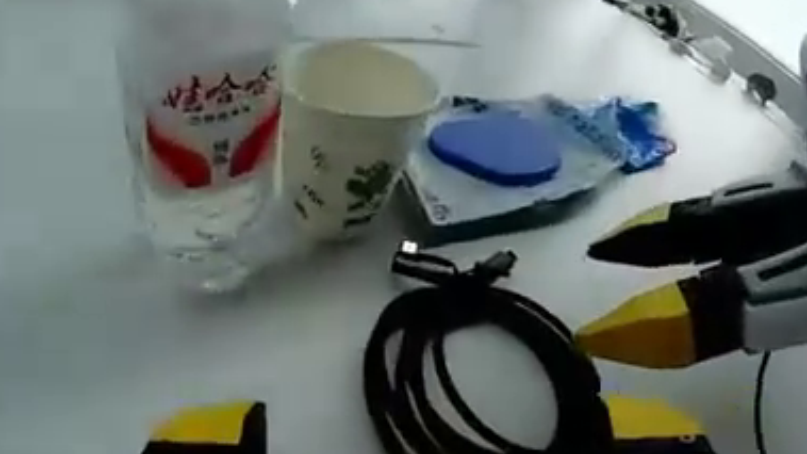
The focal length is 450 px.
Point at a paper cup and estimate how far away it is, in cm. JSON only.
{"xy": [350, 137], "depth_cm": 16.8}
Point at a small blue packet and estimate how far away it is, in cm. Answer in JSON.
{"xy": [637, 126], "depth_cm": 43.9}
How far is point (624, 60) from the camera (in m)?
0.73
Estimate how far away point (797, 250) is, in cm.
12.1
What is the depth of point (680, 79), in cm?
81.0
